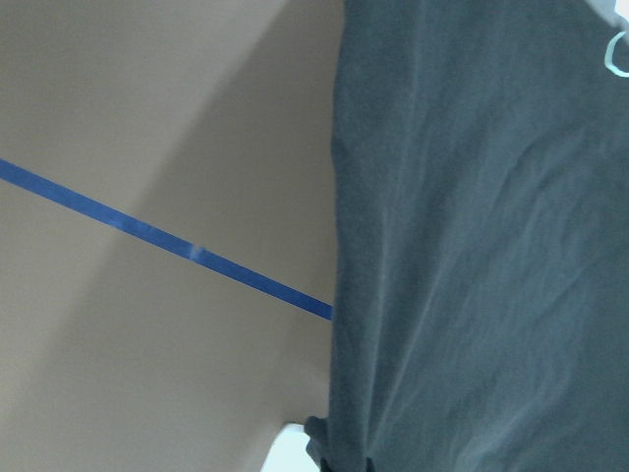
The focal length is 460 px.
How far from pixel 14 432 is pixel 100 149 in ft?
0.581

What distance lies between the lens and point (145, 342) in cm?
29.0

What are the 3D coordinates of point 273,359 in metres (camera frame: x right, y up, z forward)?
(-0.029, -0.084, 0.319)

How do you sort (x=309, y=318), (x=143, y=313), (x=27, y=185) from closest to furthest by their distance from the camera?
(x=27, y=185) → (x=143, y=313) → (x=309, y=318)

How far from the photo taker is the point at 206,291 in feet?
0.977

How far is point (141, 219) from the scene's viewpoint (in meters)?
0.280

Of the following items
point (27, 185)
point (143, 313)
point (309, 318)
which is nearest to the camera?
point (27, 185)

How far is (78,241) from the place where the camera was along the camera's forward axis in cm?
27.0

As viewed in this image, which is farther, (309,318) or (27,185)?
(309,318)

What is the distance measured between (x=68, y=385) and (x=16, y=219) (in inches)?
4.11

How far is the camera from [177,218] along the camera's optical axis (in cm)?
28.7

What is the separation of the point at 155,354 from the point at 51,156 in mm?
134

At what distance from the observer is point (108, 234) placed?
27.5cm

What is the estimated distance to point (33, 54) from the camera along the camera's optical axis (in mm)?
253

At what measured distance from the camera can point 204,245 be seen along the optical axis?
11.54 inches

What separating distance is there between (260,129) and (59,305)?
16.3cm

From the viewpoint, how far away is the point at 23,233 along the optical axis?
0.854 ft

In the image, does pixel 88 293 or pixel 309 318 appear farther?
pixel 309 318

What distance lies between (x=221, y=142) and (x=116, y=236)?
8.6cm

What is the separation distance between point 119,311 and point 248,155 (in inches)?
4.95

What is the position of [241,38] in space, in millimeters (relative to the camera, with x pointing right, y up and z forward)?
(-46, 126, 287)

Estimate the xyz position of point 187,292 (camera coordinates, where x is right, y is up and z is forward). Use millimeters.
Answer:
(-82, -35, 294)
